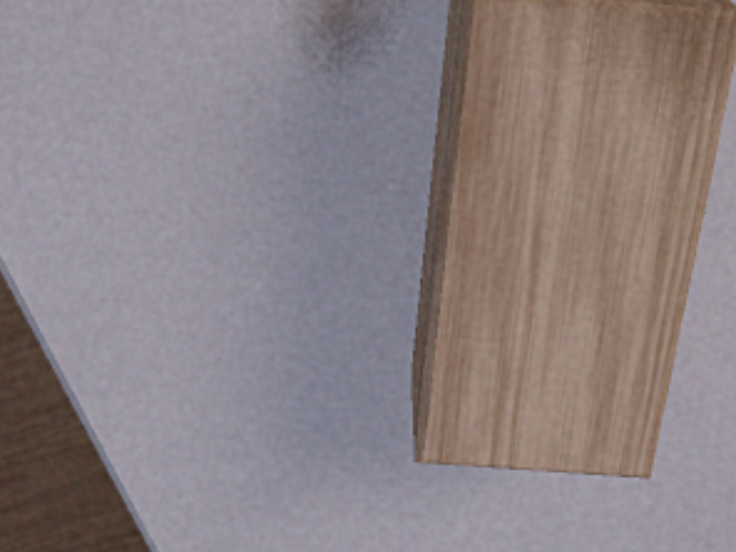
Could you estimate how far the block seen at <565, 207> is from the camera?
16.1 centimeters

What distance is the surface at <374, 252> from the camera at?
19.5 centimeters

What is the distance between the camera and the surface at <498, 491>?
21.2 centimeters

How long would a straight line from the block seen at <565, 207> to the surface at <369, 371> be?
5.4 centimeters

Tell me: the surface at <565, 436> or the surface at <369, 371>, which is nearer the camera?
the surface at <565, 436>

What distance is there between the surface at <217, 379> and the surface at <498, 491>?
4.9 centimeters

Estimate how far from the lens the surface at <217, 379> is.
20.4 centimeters

